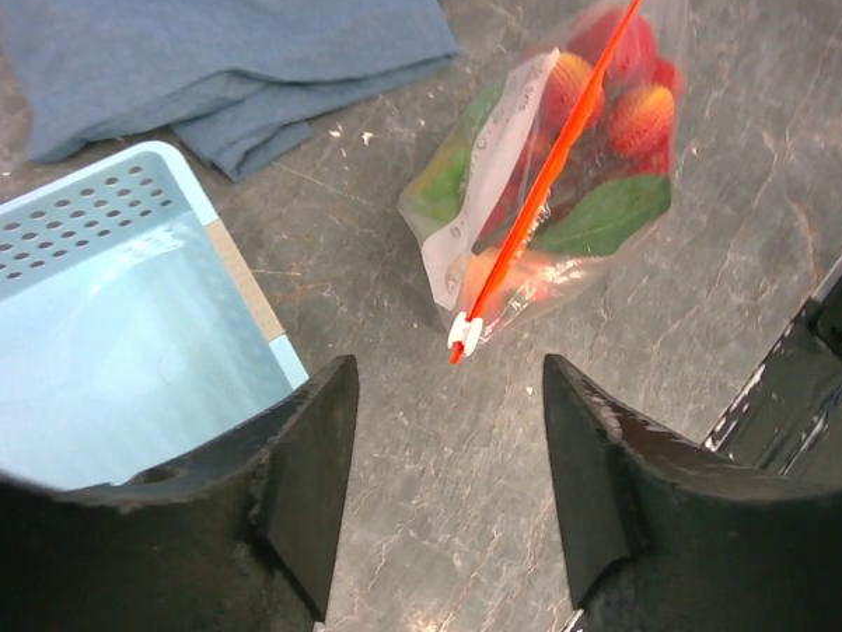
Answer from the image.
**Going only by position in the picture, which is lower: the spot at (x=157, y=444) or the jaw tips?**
The spot at (x=157, y=444).

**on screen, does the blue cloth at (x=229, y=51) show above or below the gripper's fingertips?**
Above.

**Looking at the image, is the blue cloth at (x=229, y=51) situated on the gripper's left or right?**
Left.

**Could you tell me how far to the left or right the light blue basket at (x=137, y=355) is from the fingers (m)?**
Left by 0.214 metres.

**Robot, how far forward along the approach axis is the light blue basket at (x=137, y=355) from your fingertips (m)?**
About 0.125 metres.

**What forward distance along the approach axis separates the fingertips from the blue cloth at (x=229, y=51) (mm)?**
About 306 millimetres.

